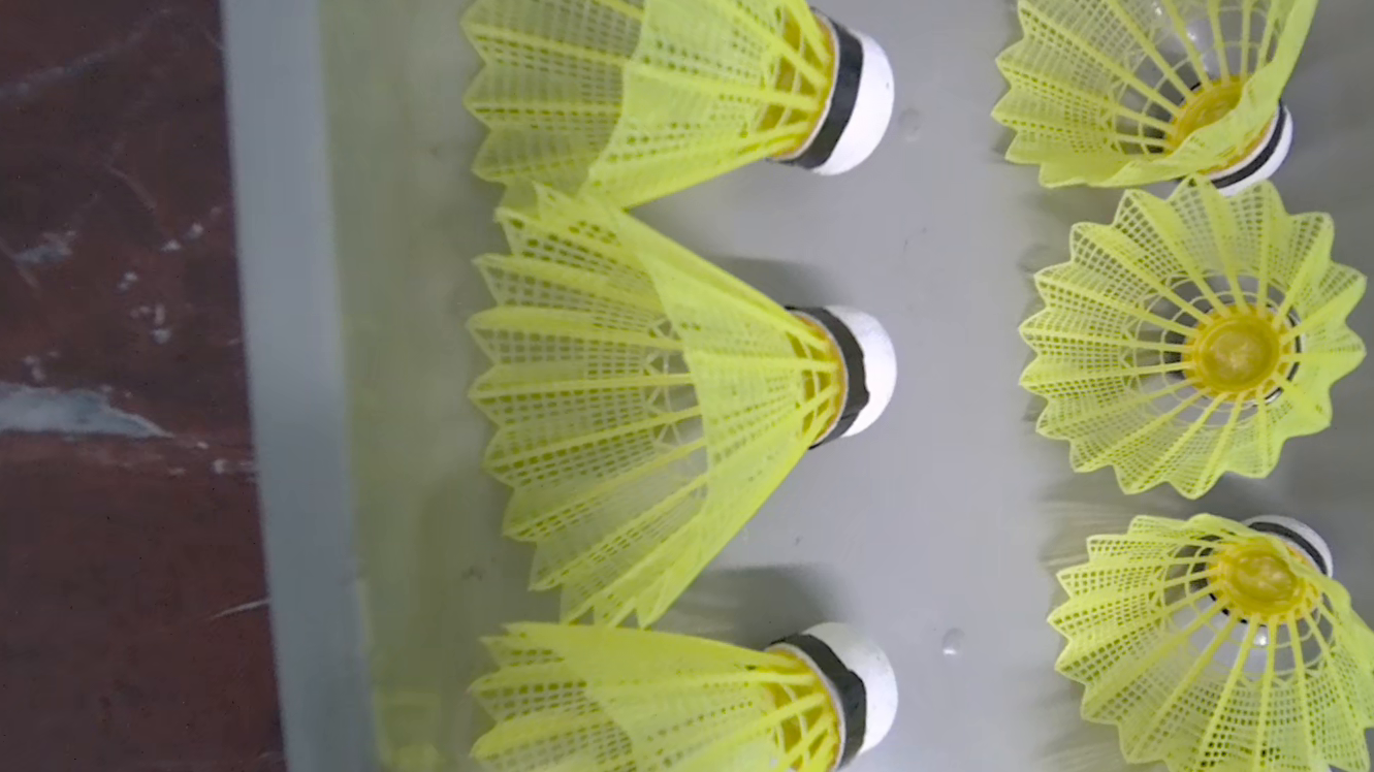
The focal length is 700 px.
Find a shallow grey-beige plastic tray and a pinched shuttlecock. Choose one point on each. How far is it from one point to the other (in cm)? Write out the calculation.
Shallow grey-beige plastic tray: at (918, 528), depth ~ 16.8 cm
Pinched shuttlecock: at (1192, 339), depth ~ 17.6 cm
Gap across the image ~ 8.5 cm
Depth gap = 17.6 - 16.8 = 0.8 cm
Distance = sqrt(gap across the image**2 + depth gap**2) = sqrt(8.5**2 + 0.8**2) = 8.5 cm
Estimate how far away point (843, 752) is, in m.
0.136
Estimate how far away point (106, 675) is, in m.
0.115
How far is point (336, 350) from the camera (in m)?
0.072
